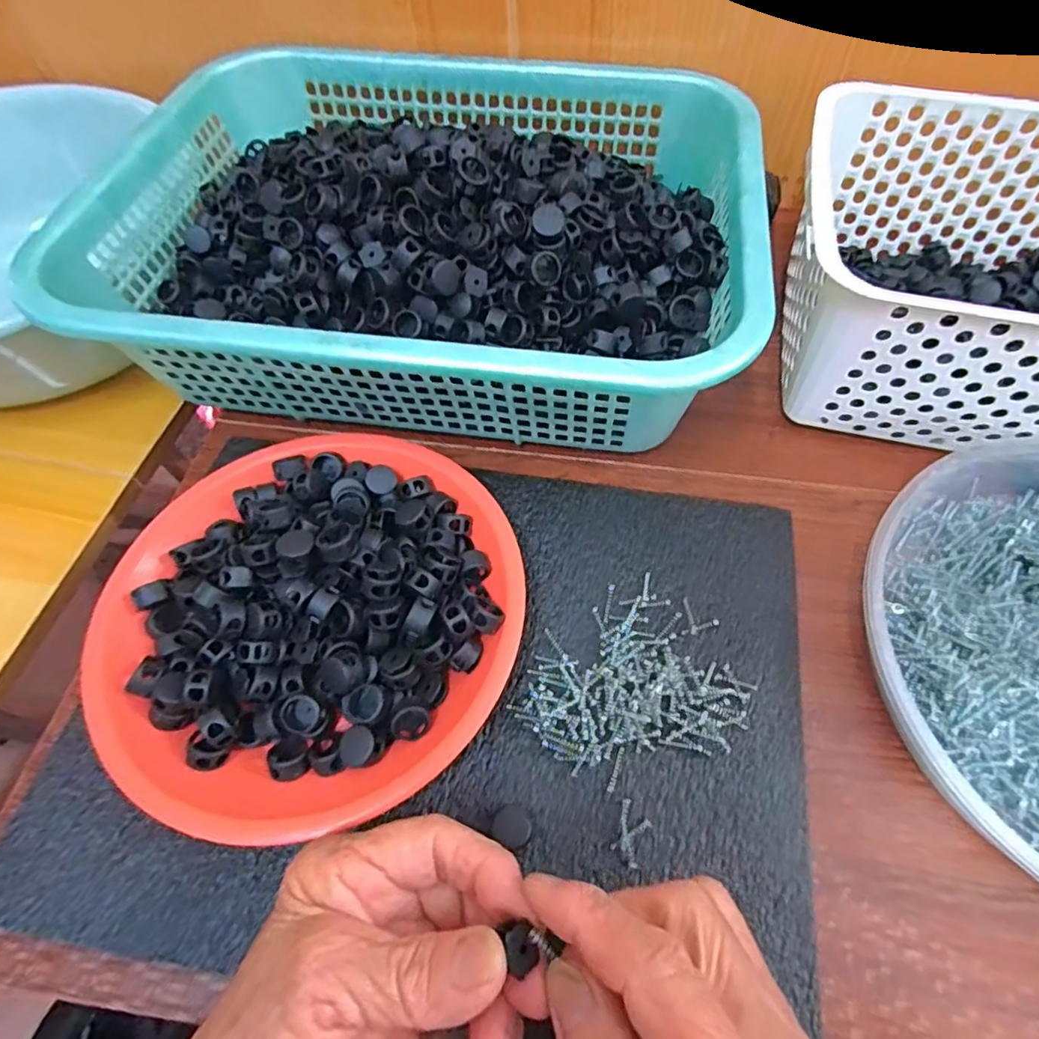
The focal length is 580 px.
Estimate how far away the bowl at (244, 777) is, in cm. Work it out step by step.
Opposite edges: (83, 639), (521, 639)
Real size ≈ 20.9 cm
Apparent size = 521 − 83 = 438 px
Depth = focal length × real size ÷ apparent size = 580 × 20.9 ÷ 438 = 27.7 cm
